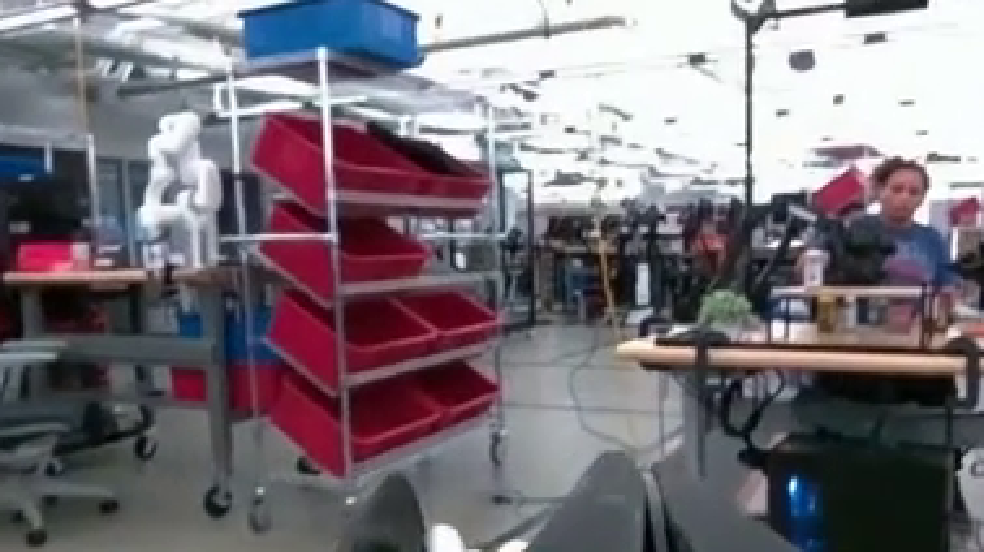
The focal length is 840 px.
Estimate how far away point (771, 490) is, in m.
2.403
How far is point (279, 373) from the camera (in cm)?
322.9
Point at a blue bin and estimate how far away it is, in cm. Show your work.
Pixel: (344, 22)
Opposite edges: (243, 22), (414, 32)
Span in the image = √((414 − 243)² + (32 − 22)²) = 171 px
Actual span ≈ 60.9 cm
Distance = focal length × actual span / span in the image = 840 × 60.9 / 171 = 299.2 cm
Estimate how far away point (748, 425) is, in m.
2.497
